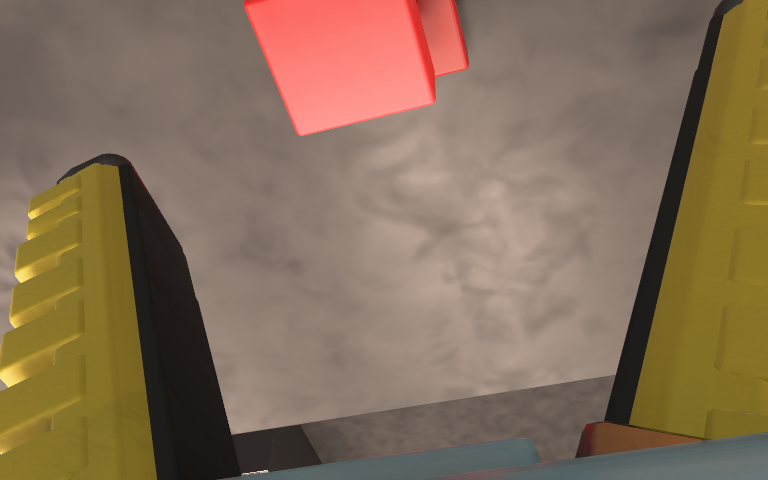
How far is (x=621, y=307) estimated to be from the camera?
36.2cm

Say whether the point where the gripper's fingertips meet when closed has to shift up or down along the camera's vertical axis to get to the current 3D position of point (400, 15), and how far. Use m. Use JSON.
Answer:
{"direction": "up", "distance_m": 0.048}

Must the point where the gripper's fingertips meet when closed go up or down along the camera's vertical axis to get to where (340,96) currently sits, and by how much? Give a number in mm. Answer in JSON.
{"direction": "up", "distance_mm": 28}

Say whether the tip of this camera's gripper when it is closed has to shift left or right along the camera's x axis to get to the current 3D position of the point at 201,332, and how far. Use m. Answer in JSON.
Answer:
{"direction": "left", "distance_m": 0.038}

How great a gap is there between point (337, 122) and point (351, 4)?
40 mm

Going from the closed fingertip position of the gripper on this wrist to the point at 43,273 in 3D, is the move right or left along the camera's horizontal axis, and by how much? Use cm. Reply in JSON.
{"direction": "left", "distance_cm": 5.8}

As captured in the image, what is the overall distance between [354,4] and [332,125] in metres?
0.042

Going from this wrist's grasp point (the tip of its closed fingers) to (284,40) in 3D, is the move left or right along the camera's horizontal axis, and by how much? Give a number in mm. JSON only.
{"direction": "left", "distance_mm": 36}

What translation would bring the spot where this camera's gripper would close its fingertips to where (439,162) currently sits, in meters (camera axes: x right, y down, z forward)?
(0.018, -0.015, 0.172)

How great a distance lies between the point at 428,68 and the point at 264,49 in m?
0.051

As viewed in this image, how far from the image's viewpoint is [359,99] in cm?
23.2

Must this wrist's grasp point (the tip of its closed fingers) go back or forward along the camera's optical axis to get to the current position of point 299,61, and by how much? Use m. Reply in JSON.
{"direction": "forward", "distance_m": 0.085}

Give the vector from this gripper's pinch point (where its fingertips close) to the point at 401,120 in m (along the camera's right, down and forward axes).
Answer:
(0.002, -0.031, 0.159)

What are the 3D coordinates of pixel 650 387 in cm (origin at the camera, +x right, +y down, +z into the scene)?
(2.5, 1.4, 6.7)

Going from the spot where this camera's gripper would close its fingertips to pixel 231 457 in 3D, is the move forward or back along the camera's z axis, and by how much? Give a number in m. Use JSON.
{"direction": "back", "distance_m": 0.034}

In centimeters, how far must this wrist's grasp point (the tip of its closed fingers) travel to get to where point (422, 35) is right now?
10.2

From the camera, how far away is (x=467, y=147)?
306mm

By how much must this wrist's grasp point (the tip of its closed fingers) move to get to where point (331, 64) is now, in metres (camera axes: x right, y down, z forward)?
(-0.022, -0.036, 0.085)

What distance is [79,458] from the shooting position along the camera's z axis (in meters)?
0.079

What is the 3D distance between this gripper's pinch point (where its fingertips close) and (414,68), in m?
0.092
